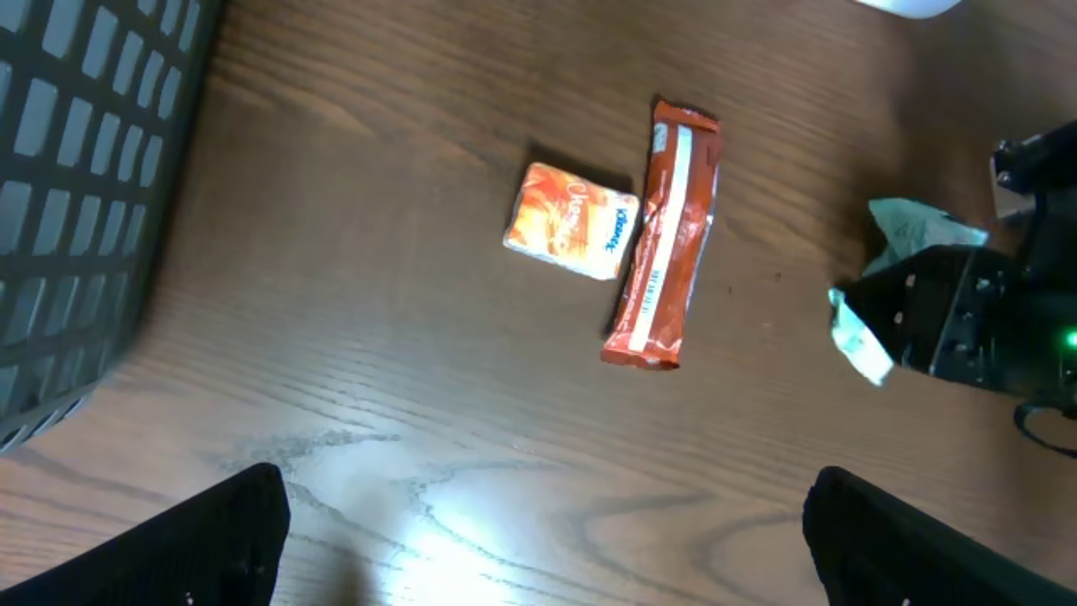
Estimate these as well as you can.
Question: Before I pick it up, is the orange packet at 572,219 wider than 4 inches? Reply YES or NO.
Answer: NO

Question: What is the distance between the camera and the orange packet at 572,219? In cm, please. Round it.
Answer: 33 centimeters, roughly.

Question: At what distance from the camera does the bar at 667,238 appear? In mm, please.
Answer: About 346 millimeters.

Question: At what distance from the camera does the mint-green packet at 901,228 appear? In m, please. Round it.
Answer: 0.38 meters, roughly.

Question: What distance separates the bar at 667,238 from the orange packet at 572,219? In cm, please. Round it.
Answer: Approximately 6 centimeters.

